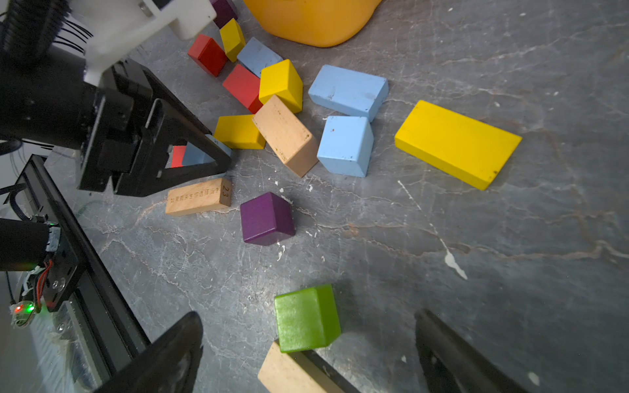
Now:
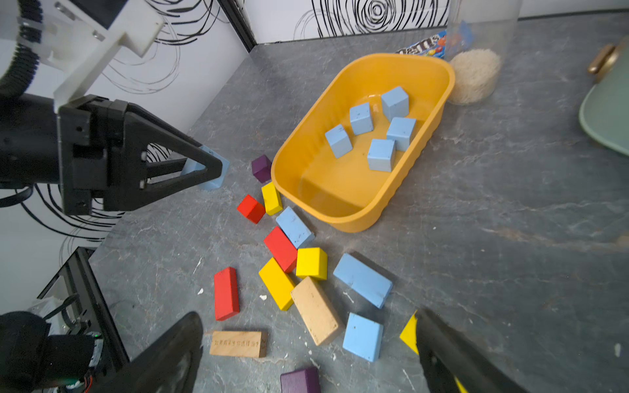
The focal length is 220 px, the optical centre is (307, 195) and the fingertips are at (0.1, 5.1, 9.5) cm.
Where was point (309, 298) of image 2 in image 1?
[274, 116]
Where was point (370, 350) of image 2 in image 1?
[352, 149]
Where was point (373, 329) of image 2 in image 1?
[357, 126]
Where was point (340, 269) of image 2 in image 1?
[317, 84]
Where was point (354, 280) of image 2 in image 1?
[335, 91]
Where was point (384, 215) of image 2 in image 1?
[378, 14]
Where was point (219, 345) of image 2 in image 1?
[175, 202]
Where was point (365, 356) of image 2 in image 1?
[346, 160]
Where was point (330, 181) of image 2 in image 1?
out of view
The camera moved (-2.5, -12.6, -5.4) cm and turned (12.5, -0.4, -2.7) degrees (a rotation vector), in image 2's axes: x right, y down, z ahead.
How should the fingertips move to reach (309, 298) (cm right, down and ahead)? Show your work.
In image 1: (274, 116)
Lens distortion: small, but non-square pixels can throw off triangulation
Depth by eye: about 24.2 cm
Right of the camera: about 0.2 cm
Down from the camera: about 10.6 cm
Offset = (right, down, depth) - fingertips = (0.2, 10.6, 24.2) - (0.1, 5.1, 9.5) = (0.1, 5.5, 14.7) cm
If I closed now, would that point be between the fingertips? no
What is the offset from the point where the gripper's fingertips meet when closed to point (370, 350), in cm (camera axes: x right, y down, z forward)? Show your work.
In image 1: (352, 149)
Lens distortion: small, but non-square pixels can throw off triangulation
Depth by eye: about 19.9 cm
Right of the camera: about 5.7 cm
Down from the camera: about 13.1 cm
Offset = (right, down, depth) - fingertips = (5.7, 13.1, 19.9) - (0.1, 5.1, 9.5) = (5.6, 8.0, 10.4) cm
If I closed now, would that point be between the fingertips? no
